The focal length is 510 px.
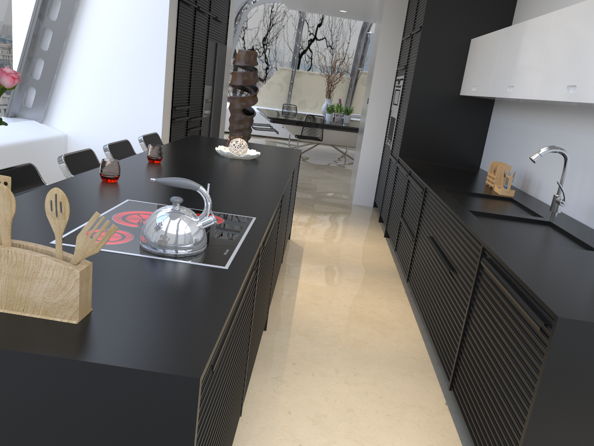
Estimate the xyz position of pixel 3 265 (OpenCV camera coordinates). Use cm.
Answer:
(-65, 9, 113)

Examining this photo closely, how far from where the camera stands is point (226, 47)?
23.9ft

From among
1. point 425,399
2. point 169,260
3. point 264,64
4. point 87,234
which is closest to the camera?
point 169,260

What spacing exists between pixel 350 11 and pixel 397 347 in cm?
854

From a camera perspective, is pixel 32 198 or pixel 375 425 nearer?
pixel 32 198

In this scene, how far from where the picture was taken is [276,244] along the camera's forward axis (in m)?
2.91

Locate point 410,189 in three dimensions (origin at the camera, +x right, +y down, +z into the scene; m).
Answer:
(0.95, -0.28, 4.30)

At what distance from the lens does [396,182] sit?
5.11 m

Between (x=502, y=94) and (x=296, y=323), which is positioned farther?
(x=502, y=94)

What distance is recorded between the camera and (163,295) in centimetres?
134

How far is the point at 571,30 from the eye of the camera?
2.80 m

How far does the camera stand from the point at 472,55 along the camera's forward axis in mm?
4721

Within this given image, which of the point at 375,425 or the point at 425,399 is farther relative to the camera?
the point at 425,399

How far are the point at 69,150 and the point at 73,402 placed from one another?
4.79 metres

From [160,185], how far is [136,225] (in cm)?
71

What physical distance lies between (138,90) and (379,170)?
10.2ft

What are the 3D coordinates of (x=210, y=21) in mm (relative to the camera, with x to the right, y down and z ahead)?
(-1064, -2483, 6356)

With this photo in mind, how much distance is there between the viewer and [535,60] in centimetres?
323

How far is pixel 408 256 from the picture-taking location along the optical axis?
4015 millimetres

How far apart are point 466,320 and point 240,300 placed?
133 centimetres

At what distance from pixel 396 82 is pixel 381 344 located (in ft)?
12.9

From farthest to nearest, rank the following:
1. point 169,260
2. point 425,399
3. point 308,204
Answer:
1. point 308,204
2. point 425,399
3. point 169,260

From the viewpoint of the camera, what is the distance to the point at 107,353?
1046 mm
